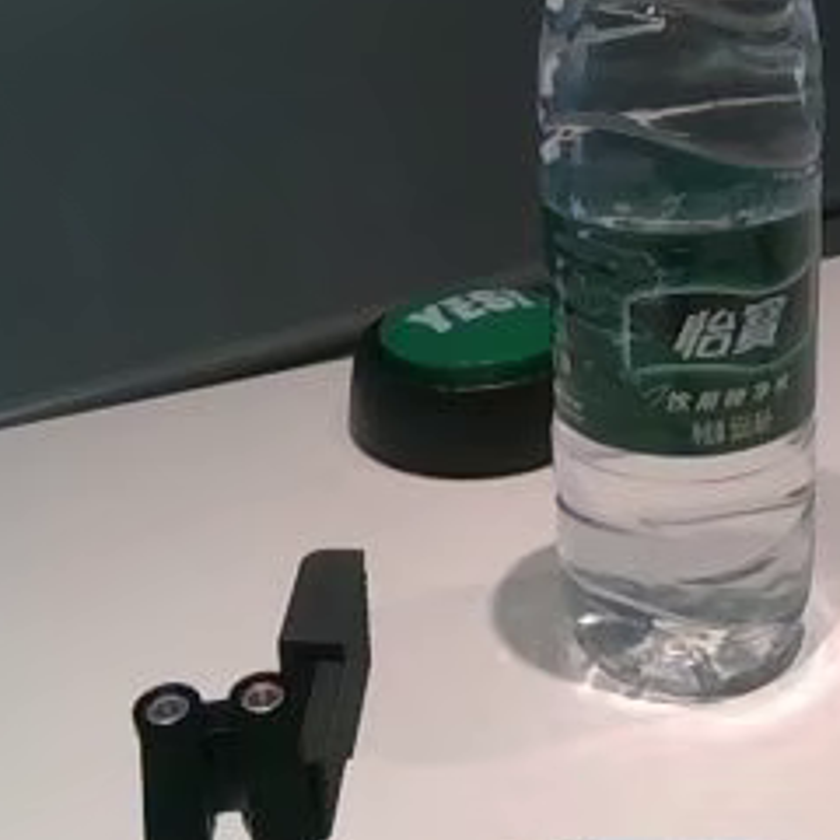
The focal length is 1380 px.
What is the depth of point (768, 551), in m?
0.32
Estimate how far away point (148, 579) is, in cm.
38.0
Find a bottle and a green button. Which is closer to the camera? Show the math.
Bottle: at (684, 113), depth ≈ 27.9 cm
Green button: at (488, 334), depth ≈ 43.8 cm
Depths: 27.9 < 43.8
Answer: bottle
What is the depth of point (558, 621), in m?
0.36
